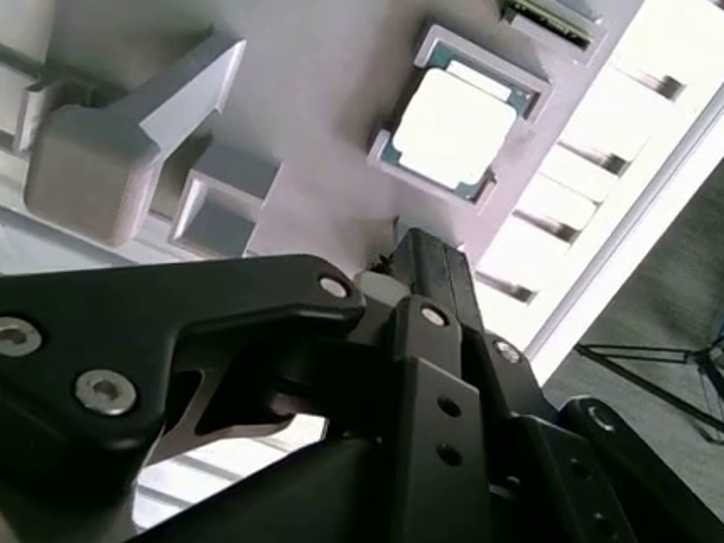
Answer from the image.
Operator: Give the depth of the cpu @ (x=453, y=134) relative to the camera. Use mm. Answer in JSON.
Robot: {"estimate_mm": 289}
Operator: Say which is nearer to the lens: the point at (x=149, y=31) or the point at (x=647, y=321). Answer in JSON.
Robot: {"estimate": "point at (x=149, y=31)"}
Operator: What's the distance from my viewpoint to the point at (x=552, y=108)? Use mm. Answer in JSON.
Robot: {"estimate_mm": 297}
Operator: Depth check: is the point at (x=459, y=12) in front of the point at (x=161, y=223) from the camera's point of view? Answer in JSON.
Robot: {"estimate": true}
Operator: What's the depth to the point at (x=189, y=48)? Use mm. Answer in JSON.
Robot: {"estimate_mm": 295}
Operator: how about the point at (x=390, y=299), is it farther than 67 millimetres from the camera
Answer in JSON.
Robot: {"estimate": true}
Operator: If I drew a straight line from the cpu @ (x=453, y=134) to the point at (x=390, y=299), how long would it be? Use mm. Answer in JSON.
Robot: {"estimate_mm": 174}
